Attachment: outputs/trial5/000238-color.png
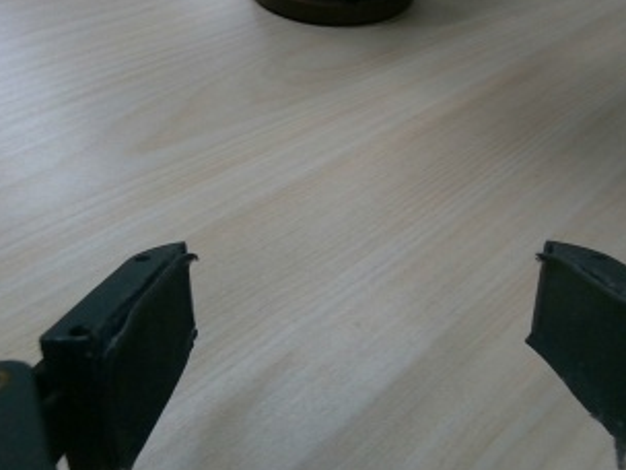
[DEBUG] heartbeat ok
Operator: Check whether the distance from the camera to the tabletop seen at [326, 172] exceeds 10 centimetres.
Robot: yes
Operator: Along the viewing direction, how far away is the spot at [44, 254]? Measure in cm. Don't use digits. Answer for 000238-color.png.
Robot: fifteen centimetres
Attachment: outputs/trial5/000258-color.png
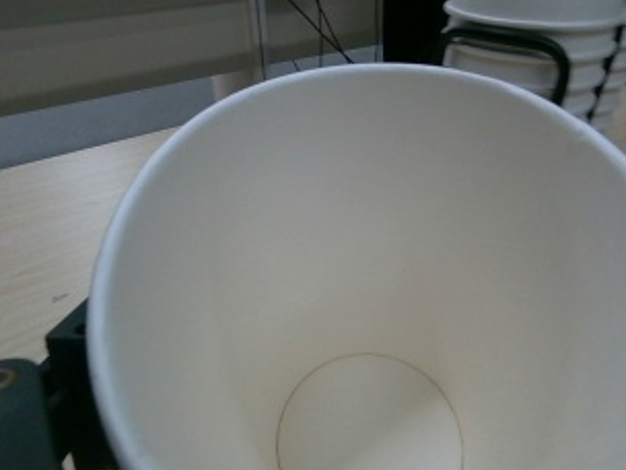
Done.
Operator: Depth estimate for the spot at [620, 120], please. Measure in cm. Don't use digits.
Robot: forty-two centimetres
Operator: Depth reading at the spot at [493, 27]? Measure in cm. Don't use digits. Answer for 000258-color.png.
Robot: twenty-one centimetres
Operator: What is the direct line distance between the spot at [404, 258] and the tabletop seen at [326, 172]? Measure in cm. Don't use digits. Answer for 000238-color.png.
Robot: five centimetres
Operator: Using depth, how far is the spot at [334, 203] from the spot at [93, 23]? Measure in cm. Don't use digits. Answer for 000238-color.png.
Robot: nineteen centimetres
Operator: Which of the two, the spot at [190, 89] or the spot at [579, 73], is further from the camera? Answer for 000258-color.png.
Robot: the spot at [190, 89]
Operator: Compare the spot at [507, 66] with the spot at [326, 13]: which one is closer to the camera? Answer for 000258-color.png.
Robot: the spot at [507, 66]
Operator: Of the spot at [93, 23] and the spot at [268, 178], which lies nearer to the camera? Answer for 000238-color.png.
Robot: the spot at [268, 178]
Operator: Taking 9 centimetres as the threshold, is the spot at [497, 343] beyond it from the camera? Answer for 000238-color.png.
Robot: yes
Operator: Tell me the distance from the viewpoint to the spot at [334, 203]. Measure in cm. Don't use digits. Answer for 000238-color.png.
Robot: seventeen centimetres
